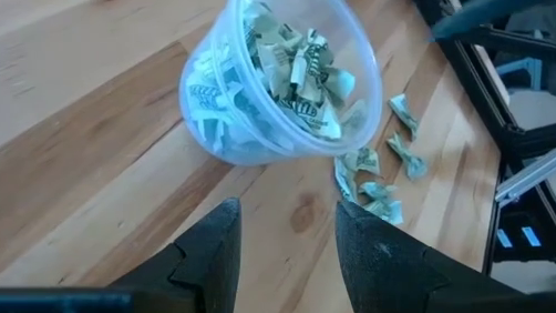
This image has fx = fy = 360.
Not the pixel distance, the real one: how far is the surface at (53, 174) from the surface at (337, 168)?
Straight line: 20.8 cm.

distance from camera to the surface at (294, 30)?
Roughly 21.0 cm from the viewpoint.

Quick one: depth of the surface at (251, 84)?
Around 15.5 cm.

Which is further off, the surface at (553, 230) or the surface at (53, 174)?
The more distant is the surface at (553, 230).

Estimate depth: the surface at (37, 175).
Estimated at 16.4 cm.

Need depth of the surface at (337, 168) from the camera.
It's about 30.4 cm away.

